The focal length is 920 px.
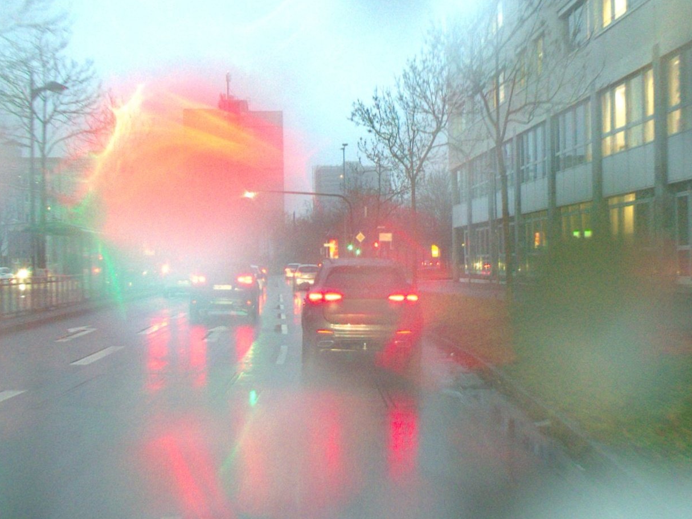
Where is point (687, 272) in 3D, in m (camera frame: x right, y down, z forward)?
(9.66, 0.34, 25.48)

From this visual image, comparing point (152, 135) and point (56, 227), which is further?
point (152, 135)

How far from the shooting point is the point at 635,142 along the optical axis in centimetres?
2891

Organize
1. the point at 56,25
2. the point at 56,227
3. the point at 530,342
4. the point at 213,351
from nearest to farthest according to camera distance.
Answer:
the point at 530,342 → the point at 56,25 → the point at 213,351 → the point at 56,227

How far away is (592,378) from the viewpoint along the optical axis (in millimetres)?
10135

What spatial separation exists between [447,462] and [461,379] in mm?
1137

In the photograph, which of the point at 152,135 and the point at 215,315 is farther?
the point at 152,135

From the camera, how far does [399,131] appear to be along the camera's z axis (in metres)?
31.0

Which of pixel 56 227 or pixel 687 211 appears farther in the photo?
pixel 56 227

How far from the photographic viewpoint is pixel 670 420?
24.6 ft

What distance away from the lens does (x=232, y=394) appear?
11.1 meters

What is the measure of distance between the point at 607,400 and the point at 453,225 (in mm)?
4802

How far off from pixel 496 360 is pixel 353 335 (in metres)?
2.14

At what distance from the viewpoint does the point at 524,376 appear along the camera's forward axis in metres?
11.3

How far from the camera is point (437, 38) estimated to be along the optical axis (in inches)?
688

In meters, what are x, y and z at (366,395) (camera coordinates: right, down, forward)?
(0.30, 1.86, 13.27)

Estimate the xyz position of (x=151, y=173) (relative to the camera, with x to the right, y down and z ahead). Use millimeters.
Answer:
(-9021, -3815, 43398)

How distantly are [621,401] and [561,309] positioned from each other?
10.9 meters

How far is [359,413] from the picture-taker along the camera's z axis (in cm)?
1317

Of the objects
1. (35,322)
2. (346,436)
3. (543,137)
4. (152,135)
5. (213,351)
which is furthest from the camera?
(152,135)

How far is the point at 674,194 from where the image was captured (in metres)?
25.8

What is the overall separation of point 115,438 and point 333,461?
202 inches

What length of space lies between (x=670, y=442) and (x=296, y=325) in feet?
24.0
